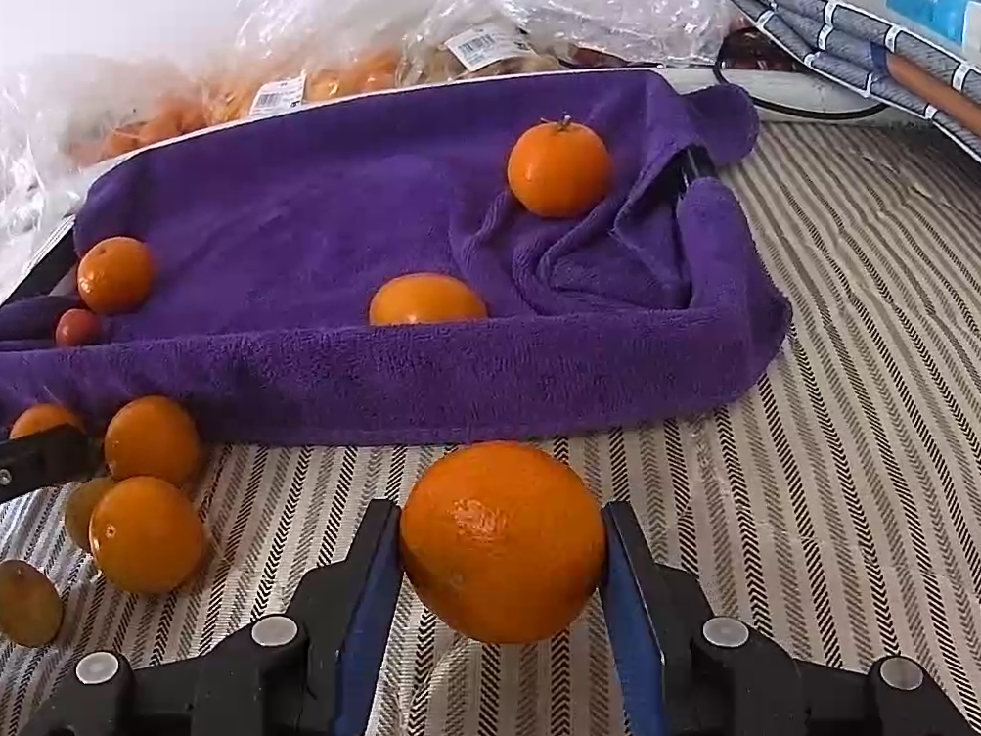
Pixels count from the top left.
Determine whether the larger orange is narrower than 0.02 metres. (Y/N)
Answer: N
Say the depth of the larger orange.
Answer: 0.100 metres
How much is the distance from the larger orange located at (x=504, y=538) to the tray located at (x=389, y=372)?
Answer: 0.072 metres
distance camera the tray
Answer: 0.160 metres
